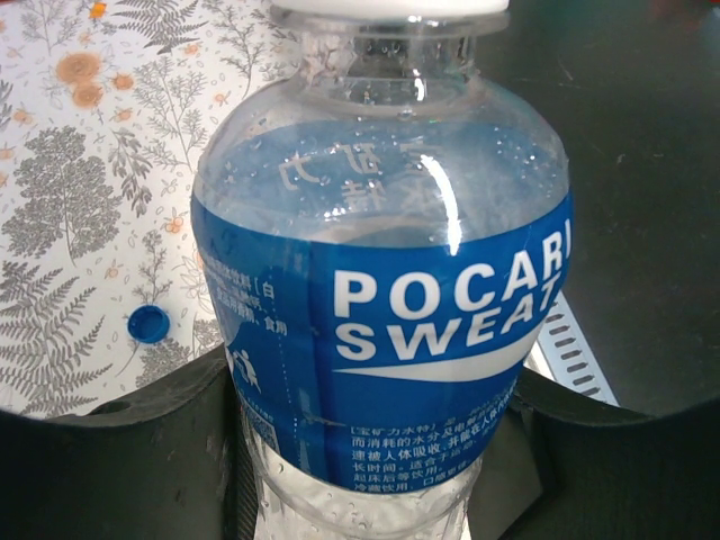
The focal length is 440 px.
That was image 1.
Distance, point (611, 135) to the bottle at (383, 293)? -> approximately 50.1 cm
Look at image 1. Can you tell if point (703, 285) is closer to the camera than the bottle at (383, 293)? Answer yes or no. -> no
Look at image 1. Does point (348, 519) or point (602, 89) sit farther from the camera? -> point (602, 89)
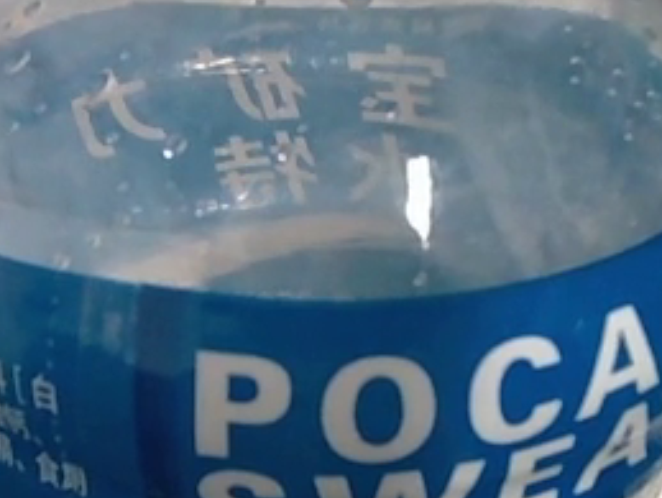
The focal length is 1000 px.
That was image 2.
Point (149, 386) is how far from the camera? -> approximately 5.1 cm
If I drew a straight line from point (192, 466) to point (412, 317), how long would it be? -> approximately 1.4 cm
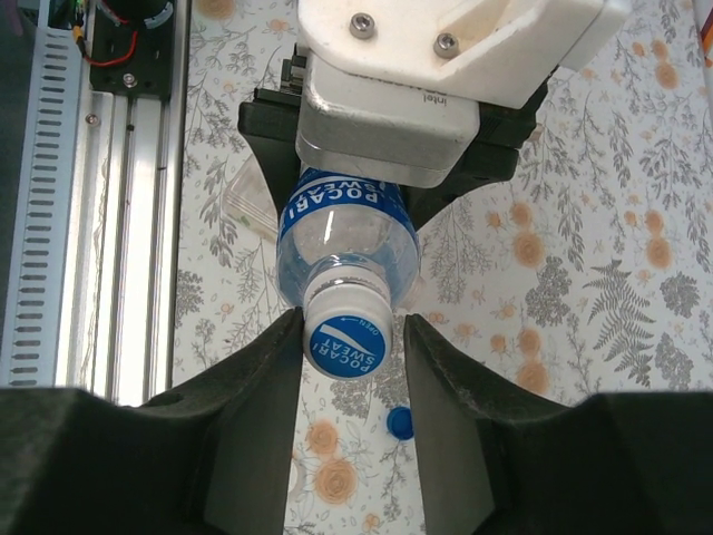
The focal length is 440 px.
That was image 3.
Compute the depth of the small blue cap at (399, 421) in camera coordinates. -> approximately 43.3 cm
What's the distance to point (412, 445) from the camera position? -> approximately 43.5 cm
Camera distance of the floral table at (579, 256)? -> approximately 52.5 cm
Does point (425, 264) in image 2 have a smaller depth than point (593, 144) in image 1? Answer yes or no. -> yes
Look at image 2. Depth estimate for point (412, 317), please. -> approximately 4.9 cm
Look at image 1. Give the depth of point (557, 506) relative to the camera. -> approximately 6.6 cm
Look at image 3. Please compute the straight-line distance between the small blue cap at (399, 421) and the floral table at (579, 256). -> approximately 29.5 cm
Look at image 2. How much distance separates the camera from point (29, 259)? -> approximately 5.4 cm
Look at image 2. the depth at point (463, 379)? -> approximately 5.1 cm
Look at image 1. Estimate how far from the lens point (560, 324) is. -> approximately 37.9 cm
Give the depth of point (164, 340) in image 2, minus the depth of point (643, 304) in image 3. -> -48.9 cm
